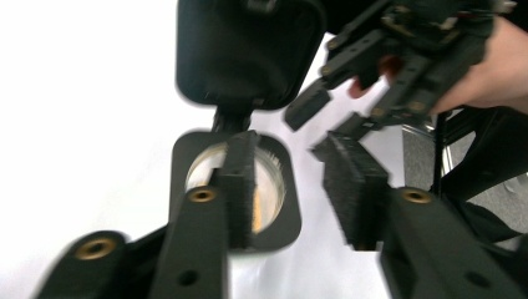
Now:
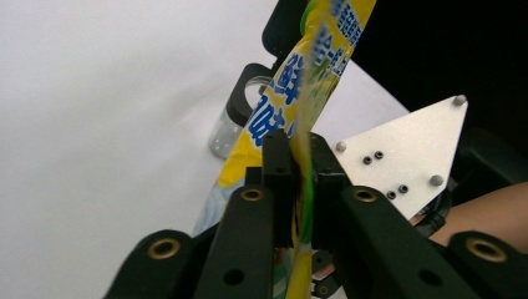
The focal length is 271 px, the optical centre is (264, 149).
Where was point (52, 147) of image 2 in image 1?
out of view
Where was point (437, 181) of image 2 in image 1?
moved
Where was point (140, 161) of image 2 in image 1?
out of view
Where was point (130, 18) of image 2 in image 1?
out of view
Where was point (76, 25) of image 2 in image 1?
out of view
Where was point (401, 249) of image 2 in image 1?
on the gripper
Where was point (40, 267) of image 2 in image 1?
out of view
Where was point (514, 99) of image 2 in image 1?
out of view
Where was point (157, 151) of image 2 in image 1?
out of view
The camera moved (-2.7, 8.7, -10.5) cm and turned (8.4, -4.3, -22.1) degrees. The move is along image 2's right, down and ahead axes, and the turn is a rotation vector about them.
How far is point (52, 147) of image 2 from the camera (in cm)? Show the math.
Same point in image 1: out of view, so can't triangulate
Depth ~ 23.4 cm
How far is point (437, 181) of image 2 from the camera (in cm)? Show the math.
Same point in image 1: it moved, so can't triangulate
Depth ~ 14.5 cm
